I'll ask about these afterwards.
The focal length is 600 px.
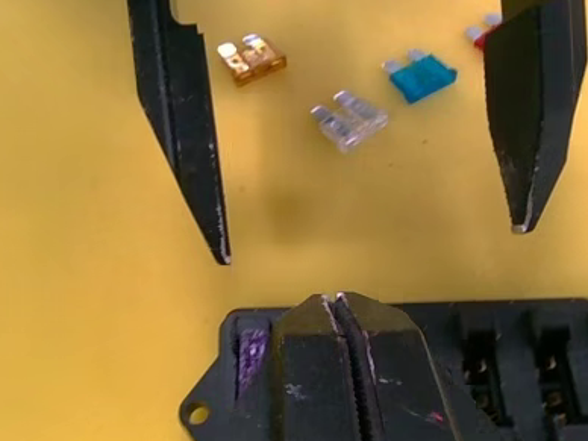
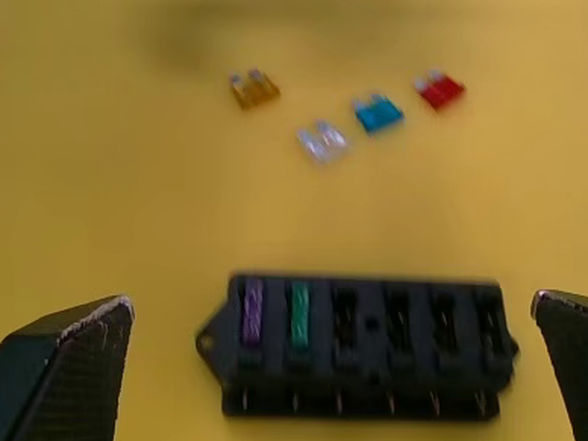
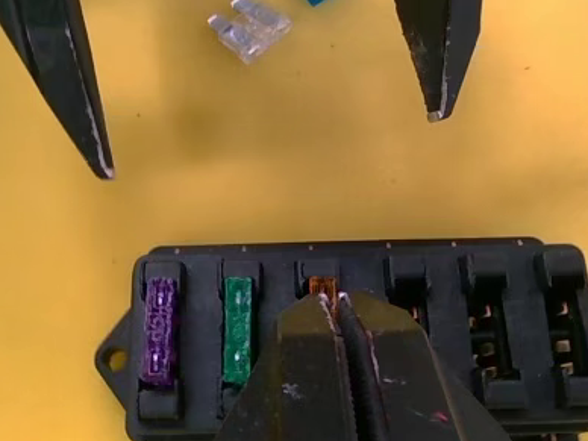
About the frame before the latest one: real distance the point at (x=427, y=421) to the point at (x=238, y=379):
67 millimetres
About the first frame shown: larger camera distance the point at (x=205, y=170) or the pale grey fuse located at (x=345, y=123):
the pale grey fuse located at (x=345, y=123)
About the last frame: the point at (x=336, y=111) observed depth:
160 millimetres
